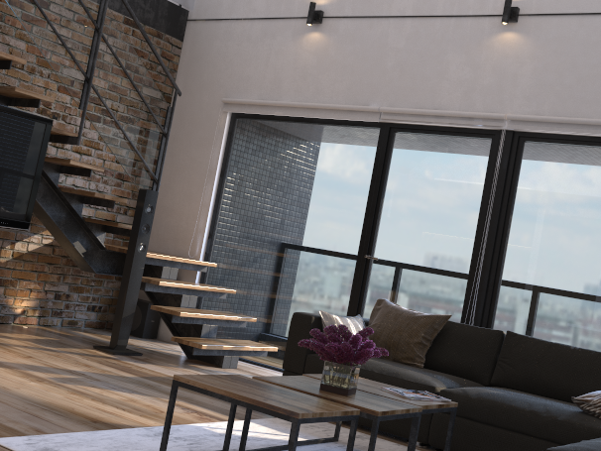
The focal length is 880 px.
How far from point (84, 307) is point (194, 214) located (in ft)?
3.97

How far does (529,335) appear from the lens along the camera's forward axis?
585cm

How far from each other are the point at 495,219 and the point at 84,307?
359 cm

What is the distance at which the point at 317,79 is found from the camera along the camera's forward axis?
23.3 feet

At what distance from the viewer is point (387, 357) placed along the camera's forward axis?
5566 mm

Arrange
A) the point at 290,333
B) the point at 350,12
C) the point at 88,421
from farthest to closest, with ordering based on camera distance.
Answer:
the point at 350,12, the point at 290,333, the point at 88,421

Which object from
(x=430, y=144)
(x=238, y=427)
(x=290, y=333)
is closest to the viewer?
(x=238, y=427)

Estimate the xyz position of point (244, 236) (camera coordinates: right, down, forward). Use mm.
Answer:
(-467, 91, 7411)

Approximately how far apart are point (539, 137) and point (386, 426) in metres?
2.33

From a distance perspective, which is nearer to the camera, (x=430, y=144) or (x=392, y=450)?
(x=392, y=450)

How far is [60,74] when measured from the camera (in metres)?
5.91

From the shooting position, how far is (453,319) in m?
6.19

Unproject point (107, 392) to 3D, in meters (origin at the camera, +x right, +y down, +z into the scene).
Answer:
(-1.05, 0.91, 4.88)

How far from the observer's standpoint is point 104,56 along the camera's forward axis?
6.17 meters

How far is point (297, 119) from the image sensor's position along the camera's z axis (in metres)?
7.23

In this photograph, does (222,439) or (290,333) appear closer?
(222,439)

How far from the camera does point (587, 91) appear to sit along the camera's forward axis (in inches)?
227

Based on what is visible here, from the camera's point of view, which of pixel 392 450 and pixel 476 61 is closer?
pixel 392 450

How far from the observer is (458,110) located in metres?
6.31

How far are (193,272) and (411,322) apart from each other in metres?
2.60

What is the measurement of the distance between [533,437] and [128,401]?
2.11m

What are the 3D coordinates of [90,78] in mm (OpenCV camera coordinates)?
(-1420, -997, 6049)

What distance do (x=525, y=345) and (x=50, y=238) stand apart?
3923 millimetres
